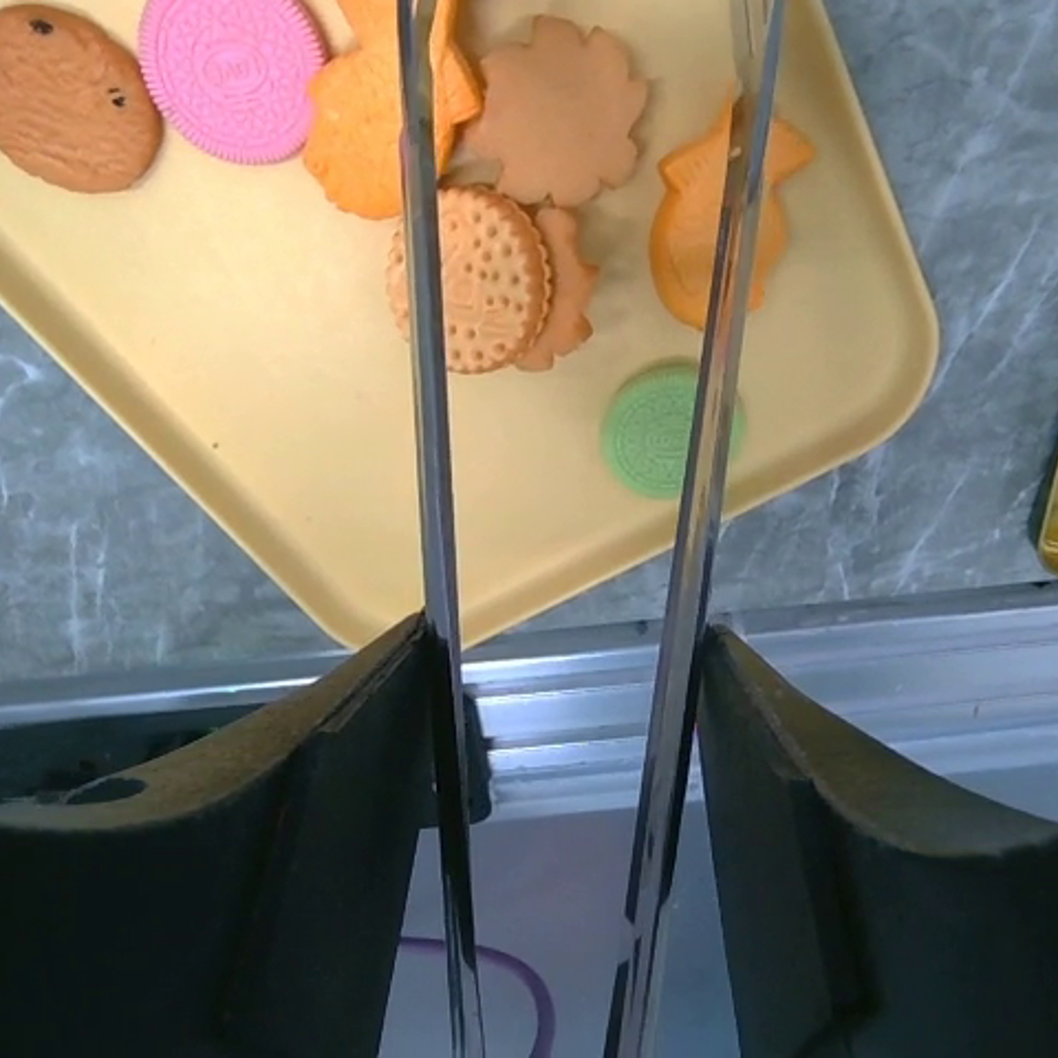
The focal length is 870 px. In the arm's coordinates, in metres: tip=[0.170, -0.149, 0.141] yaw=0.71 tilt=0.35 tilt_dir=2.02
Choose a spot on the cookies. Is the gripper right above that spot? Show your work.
Cookies: at (477, 276)
Spot straight below the gripper: (548, 370)
Gap right in the picture ~ -0.017 m
Gap up in the picture ~ 0.033 m
Picture right, in the arm's axes = (cos(yaw), sin(yaw)) = (cos(0.71), sin(0.71)) = (0.758, 0.652)
Picture up, in the arm's axes = (-sin(yaw), cos(yaw)) = (-0.652, 0.758)
Move = gap right * picture right + gap up * picture up = -0.017 * (0.758, 0.652) + 0.033 * (-0.652, 0.758) = (-0.034, 0.014) m
New position = tip + move = (0.170, -0.149) + (-0.034, 0.014) = (0.136, -0.135) m
Length of the move = sqrt((-0.034)**2 + 0.014**2) = 0.037 m
Lined up (within 0.02 m)? 0.037 >= 0.02, so no
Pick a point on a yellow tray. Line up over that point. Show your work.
Yellow tray: at (232, 488)
Spot straight below the gripper: (548, 370)
Gap right in the picture ~ -0.102 m
Gap up in the picture ~ -0.037 m
Picture right, in the arm's axes = (cos(yaw), sin(yaw)) = (cos(0.71), sin(0.71)) = (0.758, 0.652)
Picture up, in the arm's axes = (-sin(yaw), cos(yaw)) = (-0.652, 0.758)
Move = gap right * picture right + gap up * picture up = -0.102 * (0.758, 0.652) + (-0.037) * (-0.652, 0.758) = (-0.053, -0.095) m
New position = tip + move = (0.170, -0.149) + (-0.053, -0.095) = (0.117, -0.244) m
Length of the move = sqrt((-0.053)**2 + (-0.095)**2) = 0.109 m
Lined up to begin with (within 0.02 m)? 0.109 >= 0.02, so no
